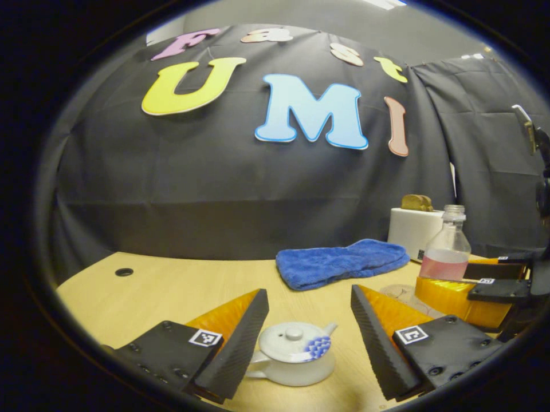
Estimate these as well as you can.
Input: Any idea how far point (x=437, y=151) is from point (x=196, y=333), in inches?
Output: approx. 40.5 inches
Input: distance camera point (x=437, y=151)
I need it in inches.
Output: approx. 22.8 inches
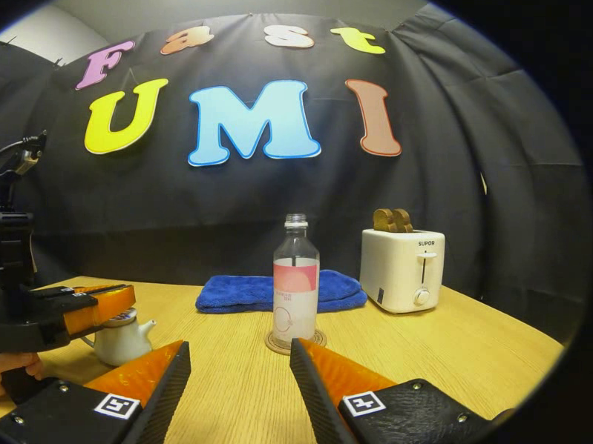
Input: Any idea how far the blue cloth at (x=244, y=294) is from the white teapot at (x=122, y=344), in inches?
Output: approx. 10.9 inches
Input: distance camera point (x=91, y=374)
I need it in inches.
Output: approx. 5.3 inches
